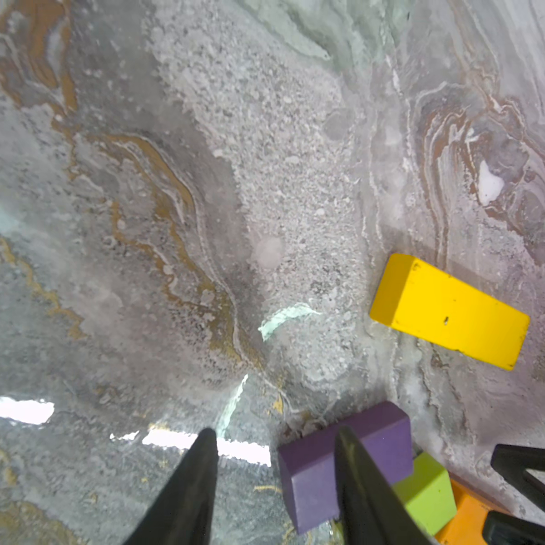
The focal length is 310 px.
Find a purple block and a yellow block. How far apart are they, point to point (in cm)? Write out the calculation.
Purple block: pixel (381, 424), depth ≈ 13.5 cm
Yellow block: pixel (427, 303), depth ≈ 13.2 cm
Gap in the image plane ≈ 5.4 cm
Depth gap = 13.5 - 13.2 = 0.3 cm
Total distance = √(gap in the image plane² + depth gap²) = √(5.4² + 0.3²) = 5.4 cm
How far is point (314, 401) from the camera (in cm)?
13.6
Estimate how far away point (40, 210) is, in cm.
9.1
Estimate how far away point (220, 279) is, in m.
0.114
